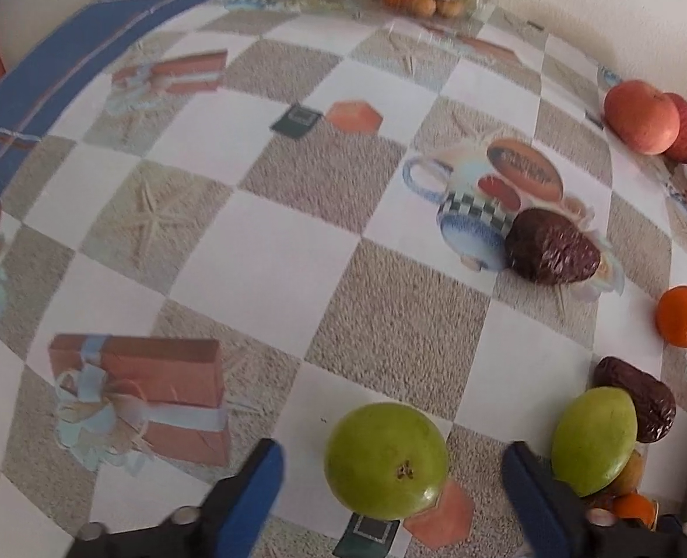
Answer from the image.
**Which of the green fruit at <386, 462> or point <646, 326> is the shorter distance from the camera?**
The green fruit at <386, 462>

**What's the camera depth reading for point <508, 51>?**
256 mm

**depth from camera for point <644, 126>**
198 mm

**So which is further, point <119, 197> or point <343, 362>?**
Point <119, 197>

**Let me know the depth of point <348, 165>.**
174 mm

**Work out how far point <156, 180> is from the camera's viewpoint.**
164 mm

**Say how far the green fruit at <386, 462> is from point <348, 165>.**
139 mm

